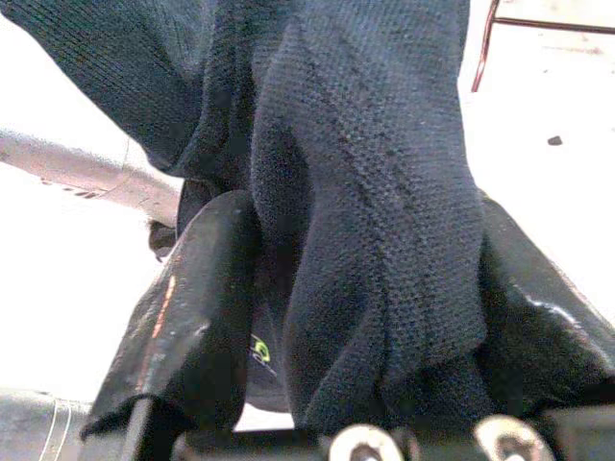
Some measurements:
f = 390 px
Pixel (293, 228) sits 8.0 centimeters from the camera.
The camera depth at pixel (20, 19) is 7.3 centimeters.
Checking pixel (158, 115) against pixel (477, 282), the one with less depth is pixel (477, 282).
Looking at pixel (137, 41) and pixel (458, 416), what sits nearer the lens is pixel (458, 416).
The camera depth at pixel (324, 347) is 7.0 centimeters.
